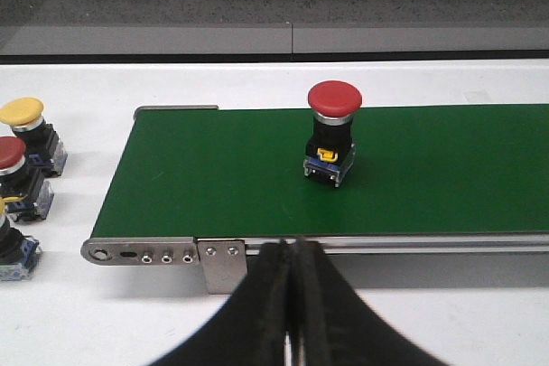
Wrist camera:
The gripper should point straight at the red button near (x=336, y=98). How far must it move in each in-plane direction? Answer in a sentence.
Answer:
To center the red button near (x=336, y=98) on the tool axis, the gripper moves 3.5 centimeters to the right and 1.1 centimeters up.
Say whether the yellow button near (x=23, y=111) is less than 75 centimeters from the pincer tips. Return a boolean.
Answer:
True
